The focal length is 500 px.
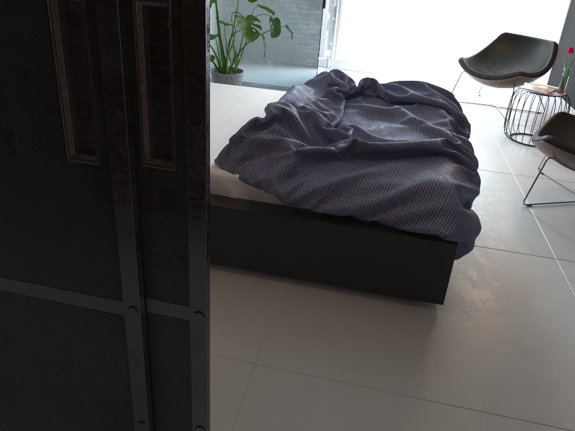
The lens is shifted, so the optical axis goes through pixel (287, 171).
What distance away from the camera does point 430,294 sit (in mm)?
2072

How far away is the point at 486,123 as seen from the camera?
14.9ft

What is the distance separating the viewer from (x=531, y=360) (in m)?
1.87

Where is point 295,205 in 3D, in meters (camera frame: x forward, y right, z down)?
(2.10, 0.03, 0.14)

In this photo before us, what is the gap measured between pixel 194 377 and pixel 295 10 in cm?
431

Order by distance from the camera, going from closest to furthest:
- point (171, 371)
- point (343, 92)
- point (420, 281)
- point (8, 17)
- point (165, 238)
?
point (8, 17), point (165, 238), point (171, 371), point (420, 281), point (343, 92)

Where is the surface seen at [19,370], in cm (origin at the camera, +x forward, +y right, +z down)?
(111, -60, 45)

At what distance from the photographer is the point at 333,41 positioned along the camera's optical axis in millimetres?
6039

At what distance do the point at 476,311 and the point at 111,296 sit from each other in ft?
5.44

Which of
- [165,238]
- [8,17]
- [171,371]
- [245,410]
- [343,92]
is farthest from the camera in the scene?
[343,92]

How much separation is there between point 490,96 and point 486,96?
1.6 inches

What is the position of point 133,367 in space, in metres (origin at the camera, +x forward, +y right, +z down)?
(1.03, -0.32, 0.41)

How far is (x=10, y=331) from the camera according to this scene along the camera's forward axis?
1.07 meters

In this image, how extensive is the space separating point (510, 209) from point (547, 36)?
3412 millimetres

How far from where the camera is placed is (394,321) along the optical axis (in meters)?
2.02

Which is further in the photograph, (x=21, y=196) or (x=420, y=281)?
(x=420, y=281)

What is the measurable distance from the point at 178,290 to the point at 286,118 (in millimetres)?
1466

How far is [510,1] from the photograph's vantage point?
17.9 ft

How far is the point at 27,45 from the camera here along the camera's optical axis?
786mm

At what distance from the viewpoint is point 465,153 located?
2.44 m

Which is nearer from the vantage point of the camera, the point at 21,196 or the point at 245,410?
the point at 21,196

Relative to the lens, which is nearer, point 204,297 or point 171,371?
point 204,297

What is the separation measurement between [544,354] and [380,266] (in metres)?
0.69
